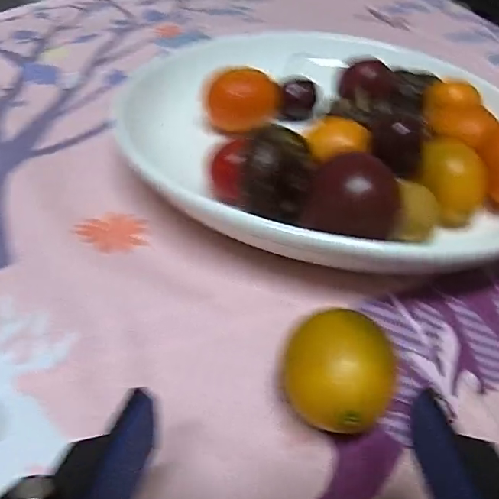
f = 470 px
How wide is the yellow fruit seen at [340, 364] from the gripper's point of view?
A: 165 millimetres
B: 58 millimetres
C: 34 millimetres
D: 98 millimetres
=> C
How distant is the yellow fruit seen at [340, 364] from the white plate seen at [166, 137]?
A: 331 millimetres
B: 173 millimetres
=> B
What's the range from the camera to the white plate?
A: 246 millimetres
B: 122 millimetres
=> A
